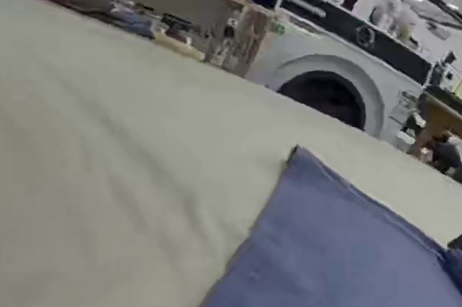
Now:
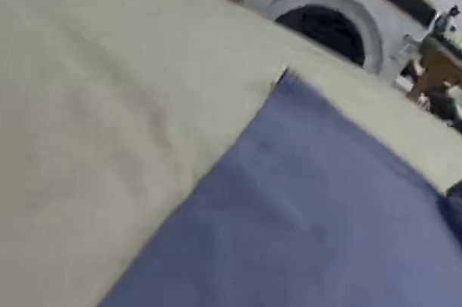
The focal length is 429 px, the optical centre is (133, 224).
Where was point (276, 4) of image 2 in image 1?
[279, 73]
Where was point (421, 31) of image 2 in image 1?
[418, 87]
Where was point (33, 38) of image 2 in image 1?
[70, 128]
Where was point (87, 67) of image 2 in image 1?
[119, 155]
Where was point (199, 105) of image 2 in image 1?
[219, 186]
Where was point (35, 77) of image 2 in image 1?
[77, 167]
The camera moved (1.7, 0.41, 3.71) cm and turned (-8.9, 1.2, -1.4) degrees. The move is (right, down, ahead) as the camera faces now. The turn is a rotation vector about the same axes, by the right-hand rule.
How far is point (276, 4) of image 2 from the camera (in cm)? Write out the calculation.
Match in image 1: (279, 73)
Lens distortion: too large to triangulate
Depth by eye ≈ 113.2 cm
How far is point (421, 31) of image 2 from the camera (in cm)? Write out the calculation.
Match in image 1: (418, 87)
Lens distortion: too large to triangulate
Depth by eye ≈ 108.3 cm
